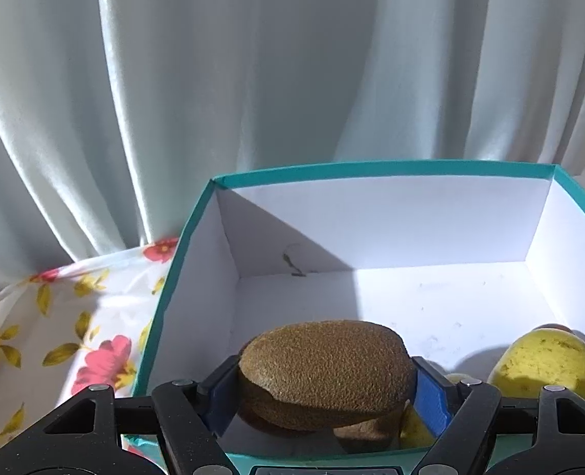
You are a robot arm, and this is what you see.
The image puts the yellow fruit @ (546,366) at a depth of 13.2 cm.
Measured from the camera, the farther of the point at (567,4) and the brown kiwi @ (327,369) is the point at (567,4).
The Euclidean distance from the point at (143,393) to the yellow fruit @ (546,366) measures 18.1 cm.
The distance between the lens and the point at (100,295) is 35.9 cm.
The actual distance between the brown kiwi @ (327,369) and the point at (92,180) is close to 30.8 cm.
Of the point at (143,393) and the point at (518,193), the one nearer the lens is the point at (143,393).
The camera sees the point at (54,403) at a depth of 26.3 cm.
